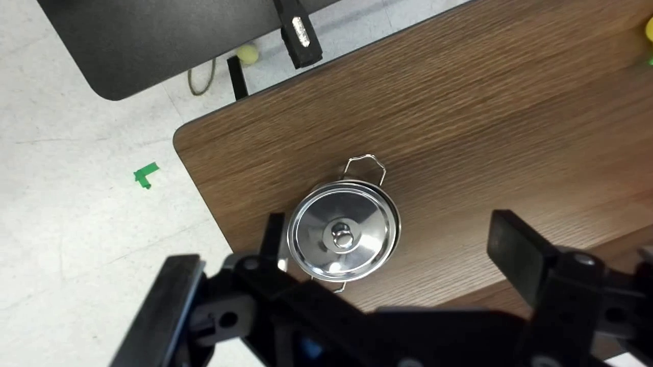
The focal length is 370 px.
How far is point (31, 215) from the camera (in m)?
1.10
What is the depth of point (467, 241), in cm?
39.4
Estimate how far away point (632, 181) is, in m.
0.38
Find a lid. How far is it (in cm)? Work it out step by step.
Location: (343, 227)
Edge pixels: (301, 266), (386, 195)
Size in the image = √((386 - 301)² + (266 - 195)²) = 111 px
Actual size ≈ 10.4 cm
Distance = focal length · actual size / size in the image = 370 · 10.4 / 111 = 34.7 cm
